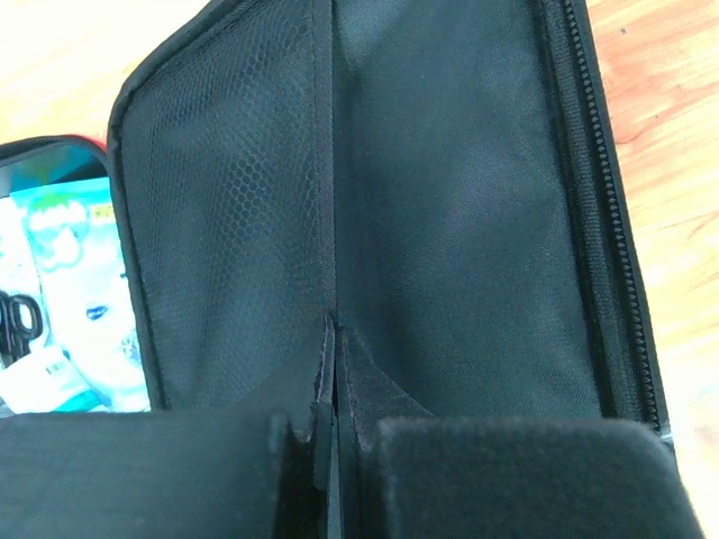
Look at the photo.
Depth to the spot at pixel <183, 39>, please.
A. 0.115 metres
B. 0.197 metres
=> B
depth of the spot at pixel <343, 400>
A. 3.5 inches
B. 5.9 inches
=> A
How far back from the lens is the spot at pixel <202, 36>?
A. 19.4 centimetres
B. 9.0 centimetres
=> A
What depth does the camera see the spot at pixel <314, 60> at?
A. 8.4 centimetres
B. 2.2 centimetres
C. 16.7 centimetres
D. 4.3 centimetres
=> C
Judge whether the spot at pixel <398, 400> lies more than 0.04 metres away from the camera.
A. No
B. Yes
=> B
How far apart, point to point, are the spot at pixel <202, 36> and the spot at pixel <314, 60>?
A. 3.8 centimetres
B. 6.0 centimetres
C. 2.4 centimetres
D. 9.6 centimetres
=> B
